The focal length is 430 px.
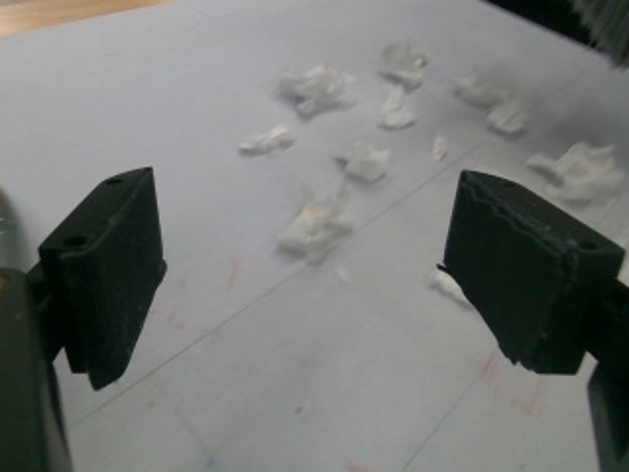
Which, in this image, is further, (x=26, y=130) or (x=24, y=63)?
(x=24, y=63)

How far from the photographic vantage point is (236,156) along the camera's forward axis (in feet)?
0.874

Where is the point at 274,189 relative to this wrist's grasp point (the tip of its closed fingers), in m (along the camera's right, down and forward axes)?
(-0.020, -0.023, 0.146)

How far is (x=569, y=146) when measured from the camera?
34.5 cm

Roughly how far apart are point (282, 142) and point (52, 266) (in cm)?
22.3

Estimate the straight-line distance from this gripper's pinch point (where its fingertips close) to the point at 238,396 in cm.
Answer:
9.9

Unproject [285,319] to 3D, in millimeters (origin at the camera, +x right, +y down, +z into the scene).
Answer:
(-14, 39, 200)

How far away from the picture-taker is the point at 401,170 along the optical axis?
0.288 meters

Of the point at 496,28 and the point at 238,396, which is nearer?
the point at 238,396

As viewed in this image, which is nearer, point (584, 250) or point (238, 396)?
point (584, 250)

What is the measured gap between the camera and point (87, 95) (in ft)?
0.912

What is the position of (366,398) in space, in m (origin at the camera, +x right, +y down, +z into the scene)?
(0.022, 0.069, 0.183)

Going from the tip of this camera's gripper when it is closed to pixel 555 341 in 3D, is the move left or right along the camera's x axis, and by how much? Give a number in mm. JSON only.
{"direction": "right", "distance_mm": 49}

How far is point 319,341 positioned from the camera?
196 millimetres

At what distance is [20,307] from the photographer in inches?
2.48

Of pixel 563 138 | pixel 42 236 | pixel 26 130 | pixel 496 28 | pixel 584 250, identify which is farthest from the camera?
pixel 496 28

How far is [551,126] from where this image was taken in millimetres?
360

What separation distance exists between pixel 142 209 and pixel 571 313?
89mm

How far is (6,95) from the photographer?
263mm

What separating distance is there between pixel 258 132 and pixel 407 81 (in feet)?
0.489

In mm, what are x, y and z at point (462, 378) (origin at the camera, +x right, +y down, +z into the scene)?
(66, 64, 198)

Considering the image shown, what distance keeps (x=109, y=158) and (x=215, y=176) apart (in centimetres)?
6.4

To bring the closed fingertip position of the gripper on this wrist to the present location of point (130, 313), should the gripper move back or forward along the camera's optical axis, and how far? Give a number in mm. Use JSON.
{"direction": "back", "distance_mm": 22}

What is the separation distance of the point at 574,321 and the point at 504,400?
0.432 ft

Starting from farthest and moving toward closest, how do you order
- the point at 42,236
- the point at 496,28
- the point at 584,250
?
the point at 496,28 → the point at 42,236 → the point at 584,250

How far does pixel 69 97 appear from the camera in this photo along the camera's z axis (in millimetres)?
274

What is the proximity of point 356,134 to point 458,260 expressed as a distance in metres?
0.210
